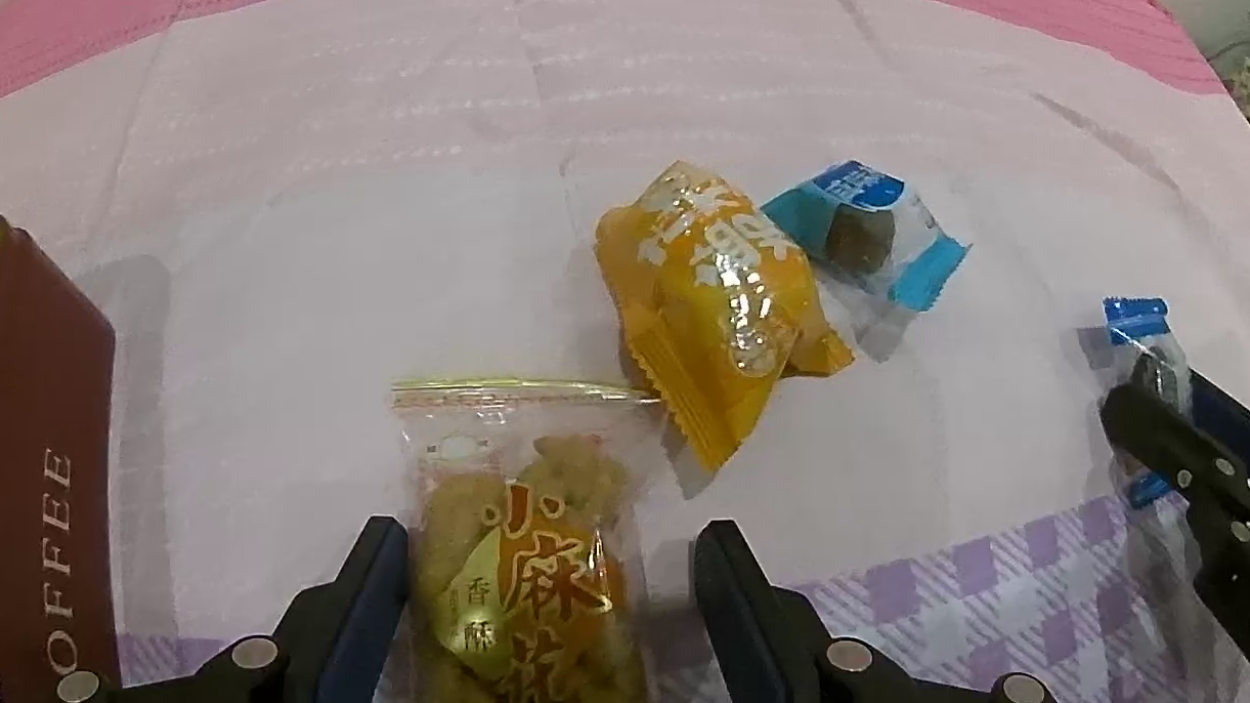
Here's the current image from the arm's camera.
(1) Would the orange packet located at (714, 294) turn out too wide for fingers spreading to 5.5 cm?
Solution: No
(2) With respect to the blue packet located at (856, 219), what is the relative position of the orange packet located at (714, 294) along the camera's left/right, up/down and forward/back axes?
Solution: 4.3 cm left, 2.2 cm down, 2.2 cm back
